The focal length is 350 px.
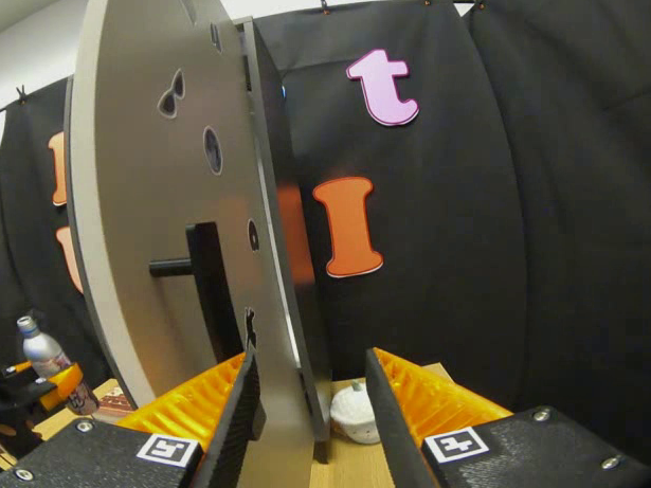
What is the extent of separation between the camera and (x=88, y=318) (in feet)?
2.52

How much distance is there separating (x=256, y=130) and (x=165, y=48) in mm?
281

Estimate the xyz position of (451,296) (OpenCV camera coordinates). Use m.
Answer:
(0.360, 0.180, 0.920)

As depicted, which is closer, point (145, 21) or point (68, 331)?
point (145, 21)

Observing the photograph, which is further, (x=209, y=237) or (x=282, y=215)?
(x=282, y=215)

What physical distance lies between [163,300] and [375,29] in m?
1.14

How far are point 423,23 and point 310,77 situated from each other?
482 mm

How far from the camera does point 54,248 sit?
0.71 meters

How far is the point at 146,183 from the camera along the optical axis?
150 mm

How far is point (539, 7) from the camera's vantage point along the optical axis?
601 millimetres

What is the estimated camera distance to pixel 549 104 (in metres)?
0.71

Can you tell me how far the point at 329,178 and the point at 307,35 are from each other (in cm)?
55.5

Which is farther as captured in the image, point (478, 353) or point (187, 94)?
point (478, 353)

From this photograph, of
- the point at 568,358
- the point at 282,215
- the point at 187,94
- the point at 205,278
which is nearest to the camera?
the point at 205,278

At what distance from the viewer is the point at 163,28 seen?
0.540ft

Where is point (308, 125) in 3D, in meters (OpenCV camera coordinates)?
(-0.047, -0.383, 0.915)

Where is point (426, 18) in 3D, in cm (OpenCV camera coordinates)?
(37.1, -86.9, 89.7)

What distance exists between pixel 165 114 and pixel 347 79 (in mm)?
884

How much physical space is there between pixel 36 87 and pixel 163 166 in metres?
1.06

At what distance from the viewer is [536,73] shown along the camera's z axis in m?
0.72

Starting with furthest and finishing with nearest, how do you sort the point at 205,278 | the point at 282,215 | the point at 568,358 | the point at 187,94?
the point at 568,358 > the point at 282,215 > the point at 187,94 > the point at 205,278

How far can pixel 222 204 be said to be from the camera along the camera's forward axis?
0.28m

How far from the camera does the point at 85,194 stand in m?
0.11
